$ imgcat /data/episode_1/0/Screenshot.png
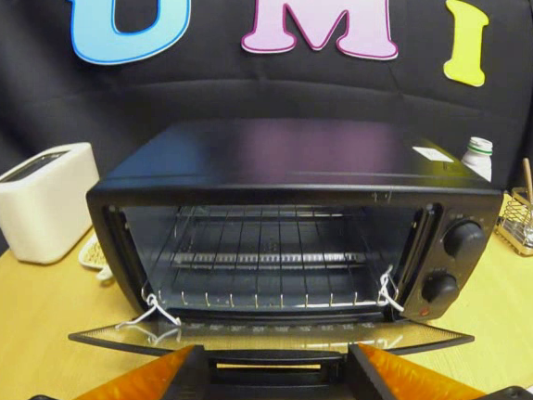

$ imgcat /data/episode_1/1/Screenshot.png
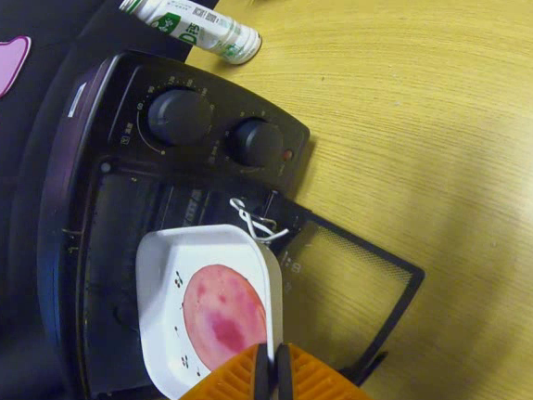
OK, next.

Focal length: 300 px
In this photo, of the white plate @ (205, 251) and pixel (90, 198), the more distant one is the white plate @ (205, 251).
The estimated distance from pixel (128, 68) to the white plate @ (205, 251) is 13.6 cm.
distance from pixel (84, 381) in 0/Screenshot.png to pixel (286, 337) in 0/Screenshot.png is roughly 21.7 cm
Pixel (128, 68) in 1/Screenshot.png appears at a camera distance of 14.1 cm.
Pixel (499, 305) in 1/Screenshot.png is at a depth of 15.4 cm.
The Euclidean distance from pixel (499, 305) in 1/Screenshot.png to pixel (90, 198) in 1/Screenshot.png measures 27.7 cm.
